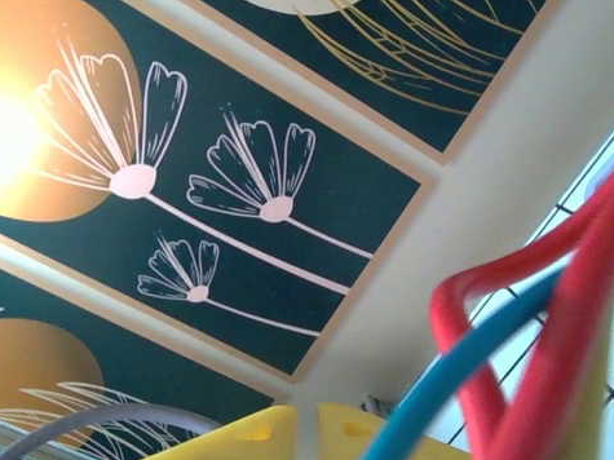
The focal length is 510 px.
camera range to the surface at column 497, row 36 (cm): 57
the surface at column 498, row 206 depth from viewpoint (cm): 62
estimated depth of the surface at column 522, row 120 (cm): 59
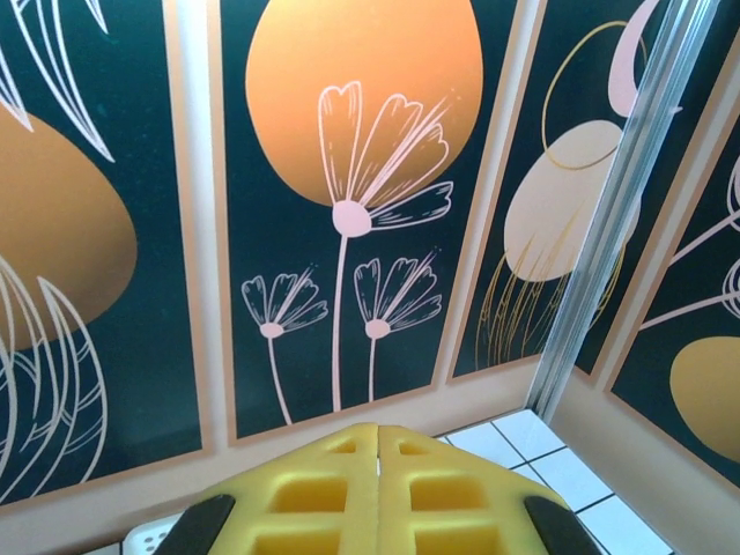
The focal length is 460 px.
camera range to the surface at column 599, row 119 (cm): 62
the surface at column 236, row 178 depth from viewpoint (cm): 43
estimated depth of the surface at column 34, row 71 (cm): 33
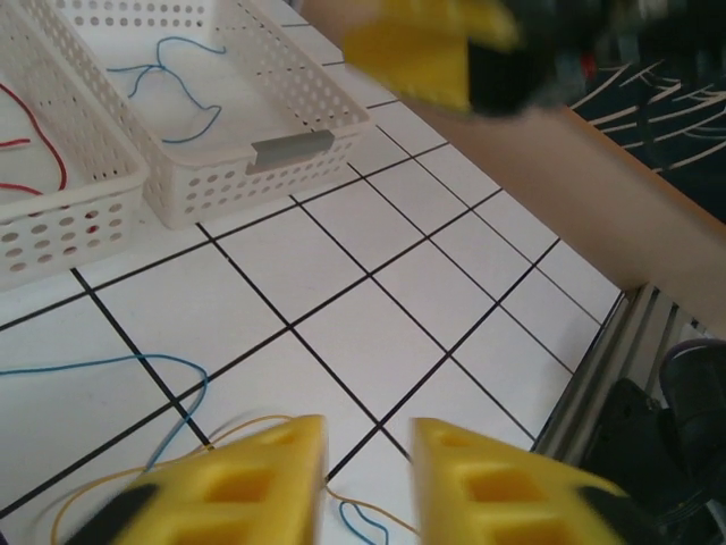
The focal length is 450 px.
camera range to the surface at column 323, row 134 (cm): 38
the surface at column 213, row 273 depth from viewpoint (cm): 35
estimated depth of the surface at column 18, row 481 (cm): 23
